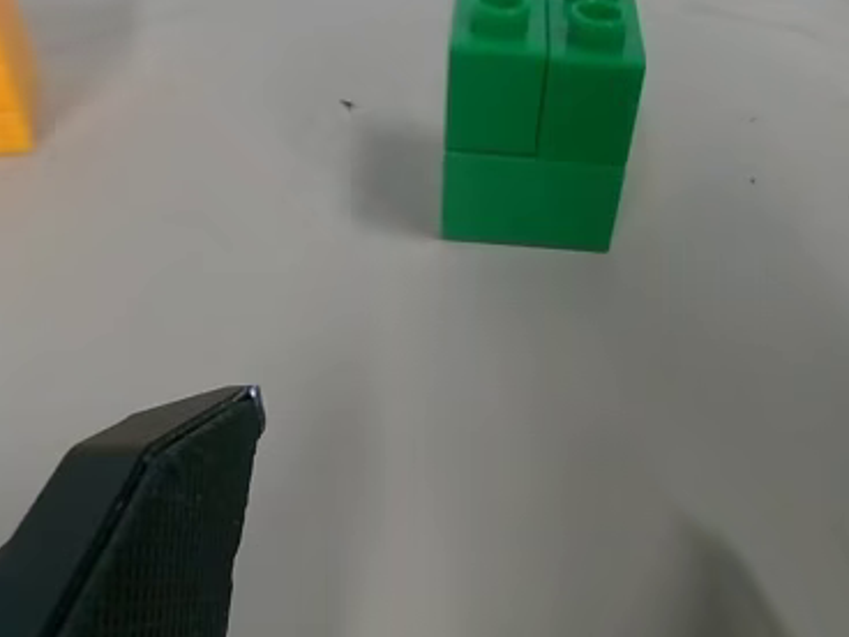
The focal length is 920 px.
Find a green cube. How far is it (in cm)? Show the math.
Position in the image: (501, 19)
Edges: (450, 46), (546, 54)
Apparent span = √((546 - 450)² + (54 - 46)²) = 96 px
Physical span ≈ 1.5 cm
Depth = focal length × physical span / apparent span = 920 × 1.5 / 96 = 14.4 cm
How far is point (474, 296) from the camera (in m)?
0.165
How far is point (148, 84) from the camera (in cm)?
20.7
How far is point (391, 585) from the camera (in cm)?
12.1
